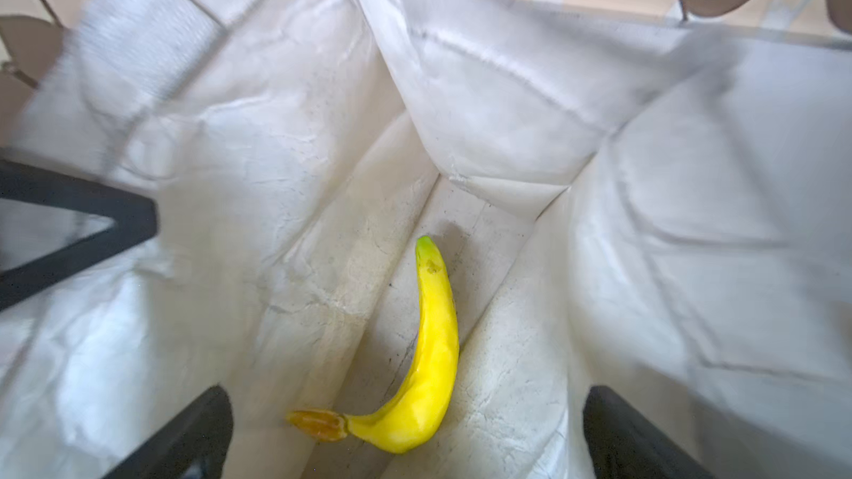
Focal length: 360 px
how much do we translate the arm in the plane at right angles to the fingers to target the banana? 0.1 cm to the left, 15.6 cm down
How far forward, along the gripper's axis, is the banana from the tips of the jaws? 10.0 cm
